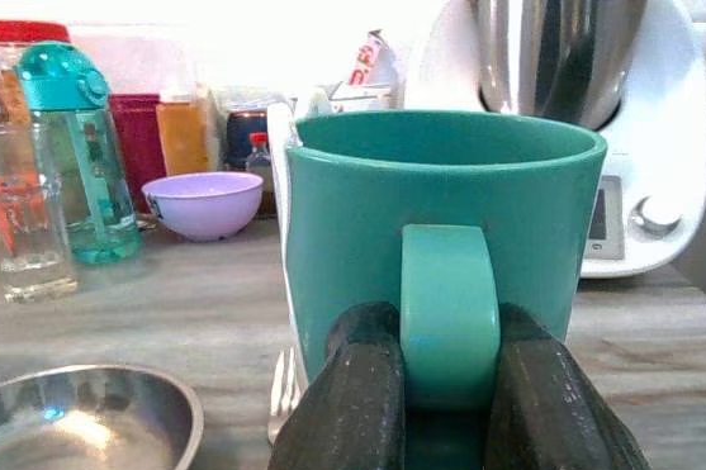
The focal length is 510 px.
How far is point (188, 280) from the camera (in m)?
0.503
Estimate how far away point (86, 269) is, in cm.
52.7
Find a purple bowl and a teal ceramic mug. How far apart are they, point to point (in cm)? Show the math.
Purple bowl: at (202, 205), depth ≈ 56.6 cm
Teal ceramic mug: at (444, 215), depth ≈ 9.6 cm
Difference across the image ≈ 23.5 cm
Depth difference = 56.6 - 9.6 = 47.0 cm
Distance = √(difference across the image² + depth difference²) = √(23.5² + 47.0²) = 52.5 cm
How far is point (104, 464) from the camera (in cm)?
25.8
